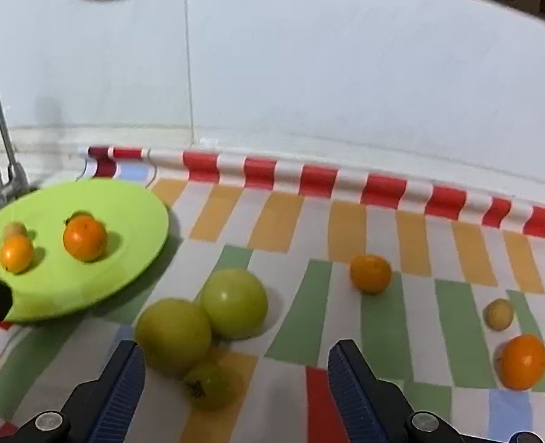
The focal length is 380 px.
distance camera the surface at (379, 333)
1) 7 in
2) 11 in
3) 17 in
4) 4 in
2
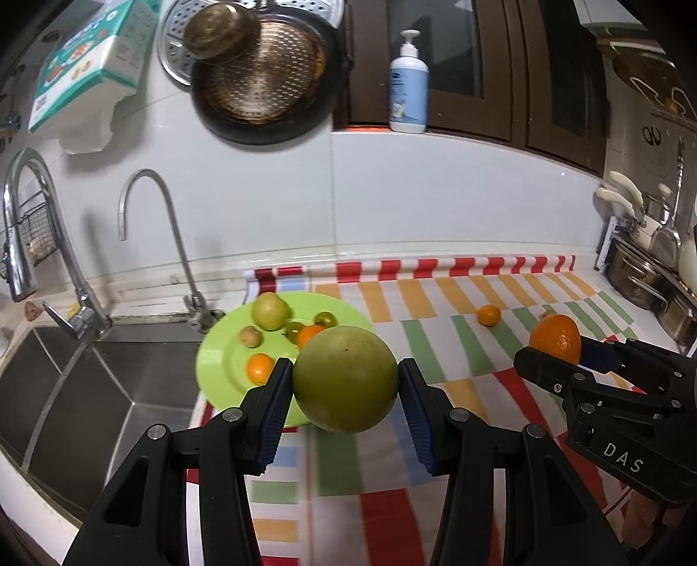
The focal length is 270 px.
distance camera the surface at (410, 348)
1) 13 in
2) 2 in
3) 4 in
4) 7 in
1
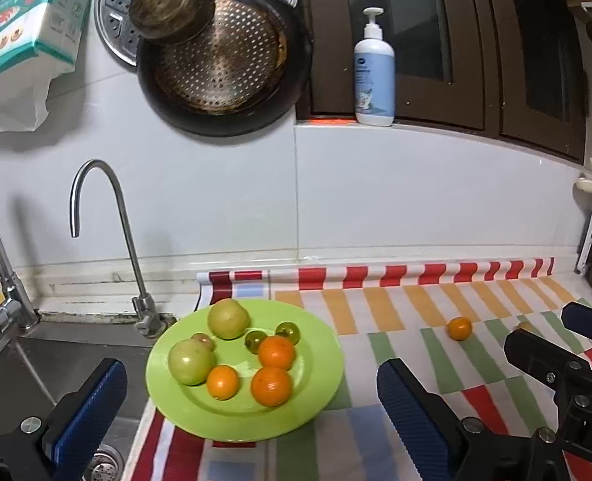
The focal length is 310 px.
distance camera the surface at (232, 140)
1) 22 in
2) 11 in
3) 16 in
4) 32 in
3
